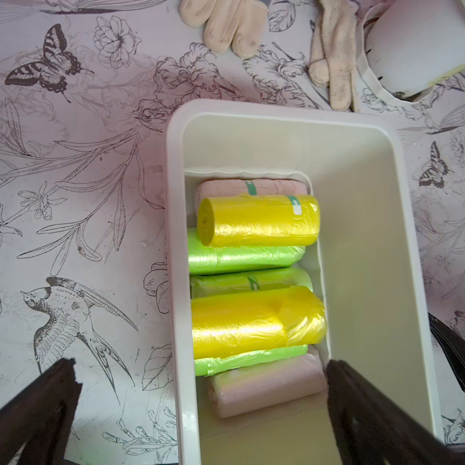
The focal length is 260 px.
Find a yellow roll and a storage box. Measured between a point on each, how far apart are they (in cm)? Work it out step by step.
Yellow roll: pixel (242, 220), depth: about 24.7 cm
Storage box: pixel (340, 152), depth: about 26.1 cm
Gap in the image plane: about 11.9 cm
Depth gap = 26.1 - 24.7 = 1.4 cm
Total distance = sqrt(gap in the image plane^2 + depth gap^2) = sqrt(11.9^2 + 1.4^2) = 12.0 cm
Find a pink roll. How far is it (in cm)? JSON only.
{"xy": [245, 390], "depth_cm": 27.0}
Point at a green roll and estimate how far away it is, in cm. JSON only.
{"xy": [211, 260], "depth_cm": 26.7}
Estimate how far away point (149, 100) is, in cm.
32.1
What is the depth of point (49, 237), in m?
0.277
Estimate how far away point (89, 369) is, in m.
0.274
